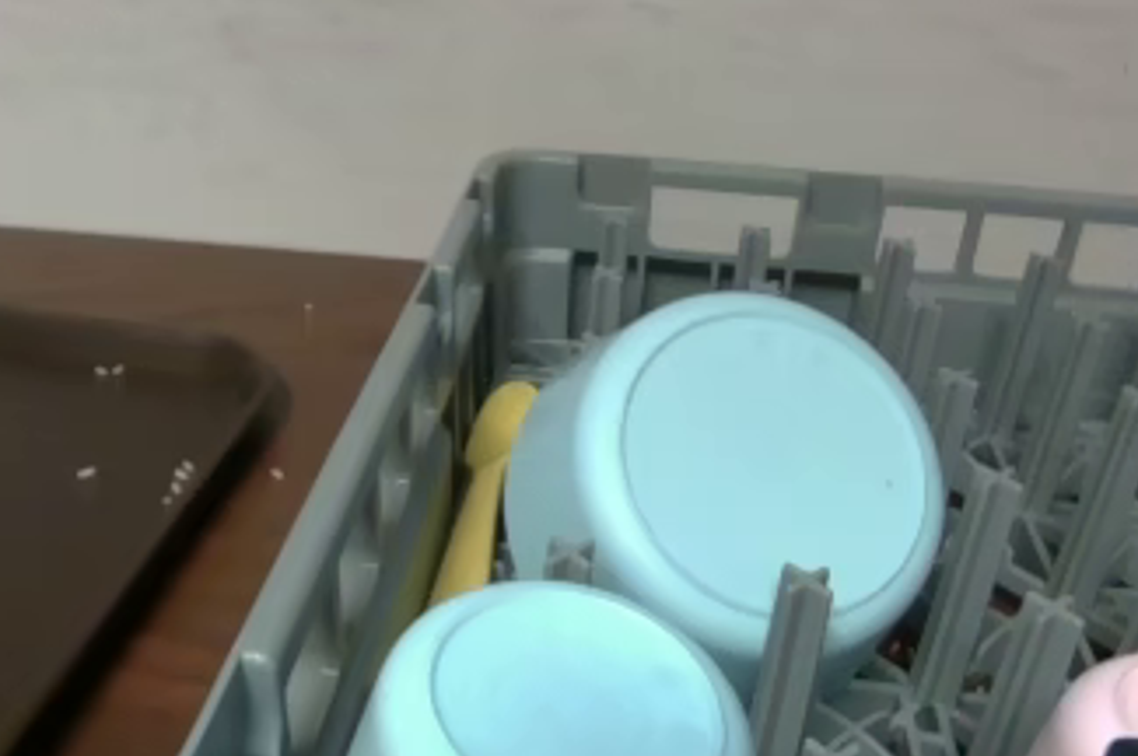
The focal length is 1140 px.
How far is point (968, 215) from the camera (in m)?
0.46
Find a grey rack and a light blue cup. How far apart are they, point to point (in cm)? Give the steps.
Grey rack: at (1122, 439), depth ≈ 35.8 cm
Light blue cup: at (726, 456), depth ≈ 28.4 cm
Gap across the image ≈ 14.1 cm
Depth gap = 35.8 − 28.4 = 7.4 cm
Straight-line distance = √(gap across the image² + depth gap²) = √(14.1² + 7.4²) = 15.9 cm
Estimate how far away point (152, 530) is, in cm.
40.3
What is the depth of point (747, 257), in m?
0.48
